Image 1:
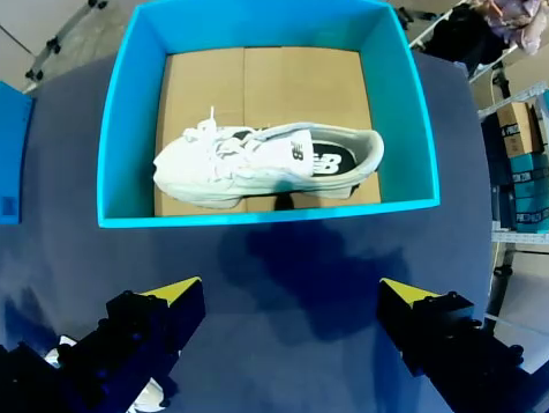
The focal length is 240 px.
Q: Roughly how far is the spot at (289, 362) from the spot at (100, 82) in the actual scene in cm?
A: 62.1 centimetres
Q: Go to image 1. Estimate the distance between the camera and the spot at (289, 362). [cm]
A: 34.9 centimetres
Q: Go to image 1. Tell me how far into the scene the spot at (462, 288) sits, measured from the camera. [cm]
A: 37.5 centimetres
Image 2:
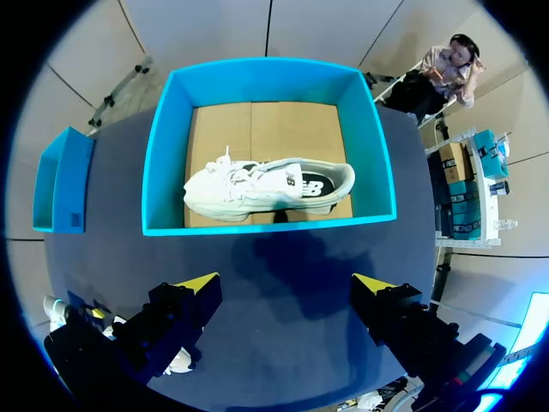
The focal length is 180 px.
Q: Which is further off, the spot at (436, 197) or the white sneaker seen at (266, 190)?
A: the spot at (436, 197)
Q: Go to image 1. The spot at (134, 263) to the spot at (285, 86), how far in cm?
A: 37.9 centimetres
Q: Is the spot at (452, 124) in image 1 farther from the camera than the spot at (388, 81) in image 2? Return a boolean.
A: false
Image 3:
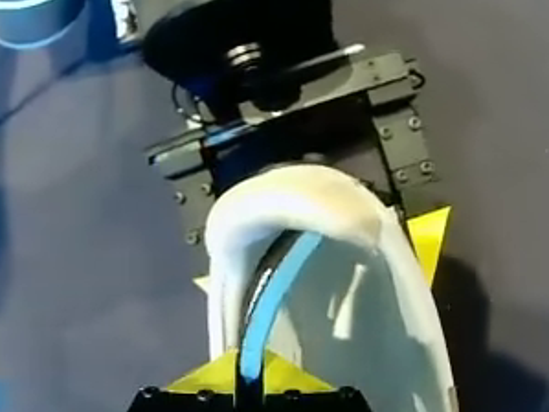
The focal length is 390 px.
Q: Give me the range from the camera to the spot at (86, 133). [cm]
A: 29.0 centimetres
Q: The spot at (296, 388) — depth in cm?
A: 9.4 centimetres
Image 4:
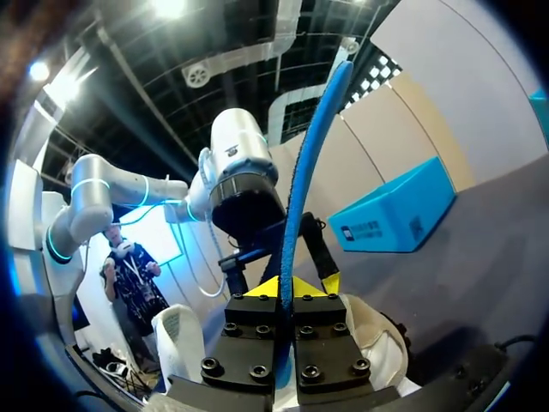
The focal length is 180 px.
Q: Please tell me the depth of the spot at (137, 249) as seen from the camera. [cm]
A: 107.9 centimetres
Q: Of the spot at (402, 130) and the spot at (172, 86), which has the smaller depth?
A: the spot at (402, 130)
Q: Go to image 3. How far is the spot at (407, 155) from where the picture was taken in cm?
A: 16.3 centimetres
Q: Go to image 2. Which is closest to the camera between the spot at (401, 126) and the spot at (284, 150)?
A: the spot at (284, 150)
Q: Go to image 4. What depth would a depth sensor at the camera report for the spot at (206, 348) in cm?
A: 33.2 centimetres
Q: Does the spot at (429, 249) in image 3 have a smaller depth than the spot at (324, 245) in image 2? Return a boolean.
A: true
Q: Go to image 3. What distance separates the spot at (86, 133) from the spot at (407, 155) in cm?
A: 25.1 centimetres
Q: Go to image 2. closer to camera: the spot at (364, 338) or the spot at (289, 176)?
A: the spot at (289, 176)
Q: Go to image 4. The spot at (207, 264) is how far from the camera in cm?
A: 180.9 centimetres
